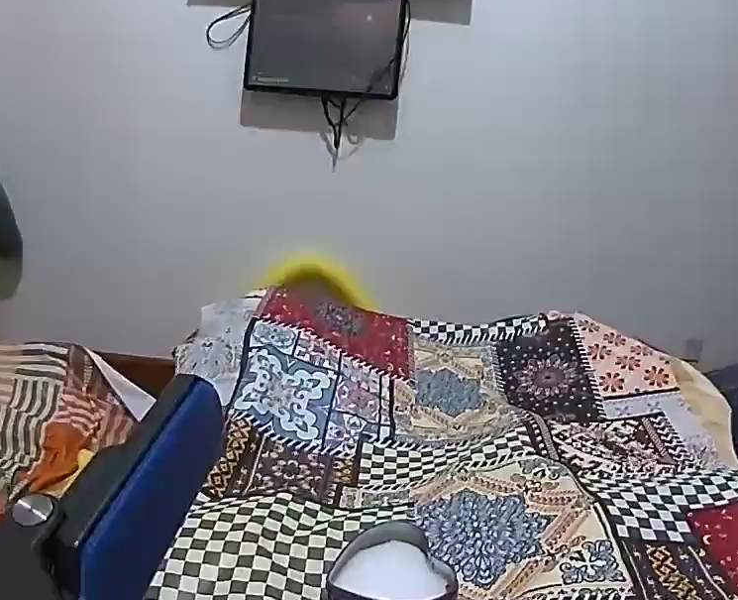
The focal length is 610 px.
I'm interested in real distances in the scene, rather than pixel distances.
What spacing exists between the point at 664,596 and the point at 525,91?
1.415 m

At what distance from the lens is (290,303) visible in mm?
967

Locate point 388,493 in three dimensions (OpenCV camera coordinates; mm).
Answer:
(16, 209, 637)

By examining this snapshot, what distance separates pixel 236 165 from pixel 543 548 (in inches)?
52.79

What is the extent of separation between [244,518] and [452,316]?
1265 millimetres

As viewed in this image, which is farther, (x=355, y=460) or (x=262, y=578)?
(x=355, y=460)

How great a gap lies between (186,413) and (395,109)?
153.7 centimetres

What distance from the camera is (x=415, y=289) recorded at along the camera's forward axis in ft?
5.615

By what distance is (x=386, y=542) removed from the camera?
1.633 ft

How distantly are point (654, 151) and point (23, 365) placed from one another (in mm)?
1707

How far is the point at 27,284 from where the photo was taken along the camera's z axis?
5.467ft

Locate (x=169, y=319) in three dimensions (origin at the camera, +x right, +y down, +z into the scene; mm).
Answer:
(-582, 70, 1714)

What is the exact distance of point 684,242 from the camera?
5.570 ft

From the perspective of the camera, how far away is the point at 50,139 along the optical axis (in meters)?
1.536

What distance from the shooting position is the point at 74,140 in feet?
5.056

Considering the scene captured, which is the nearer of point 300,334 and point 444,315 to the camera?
point 300,334

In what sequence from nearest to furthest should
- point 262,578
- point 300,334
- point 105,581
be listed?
1. point 105,581
2. point 262,578
3. point 300,334

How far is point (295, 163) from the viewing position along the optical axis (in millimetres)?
1589

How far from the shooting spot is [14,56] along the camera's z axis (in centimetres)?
145.5

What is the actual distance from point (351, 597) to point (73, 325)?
1560mm

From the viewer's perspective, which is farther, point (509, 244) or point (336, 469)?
point (509, 244)

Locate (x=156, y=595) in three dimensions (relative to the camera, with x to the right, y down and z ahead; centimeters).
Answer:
(-18.2, 24.5, 43.9)

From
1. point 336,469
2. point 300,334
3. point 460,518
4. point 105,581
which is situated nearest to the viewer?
point 105,581
